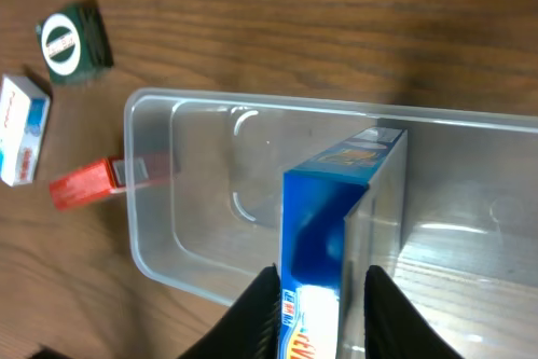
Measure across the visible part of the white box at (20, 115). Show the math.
True span ≈ 13.0 cm
Endpoints: (7, 184), (28, 79)
Span in the image = √((28 − 7)² + (184 − 79)²) = 107 px
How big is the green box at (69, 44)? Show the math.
True span ≈ 6.7 cm
Endpoints: (42, 53), (104, 34)
Span in the image = √((104 − 42)² + (53 − 34)²) = 65 px
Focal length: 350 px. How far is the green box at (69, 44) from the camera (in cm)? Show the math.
Depth = focal length × true span ÷ span in the image = 350 × 6.7 ÷ 65 = 36.1 cm
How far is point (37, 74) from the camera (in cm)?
39.9
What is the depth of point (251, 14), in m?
0.287
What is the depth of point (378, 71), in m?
0.258
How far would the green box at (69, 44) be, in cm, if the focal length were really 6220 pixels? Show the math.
Depth = focal length × true span ÷ span in the image = 6220 × 6.7 ÷ 65 = 641.1 cm
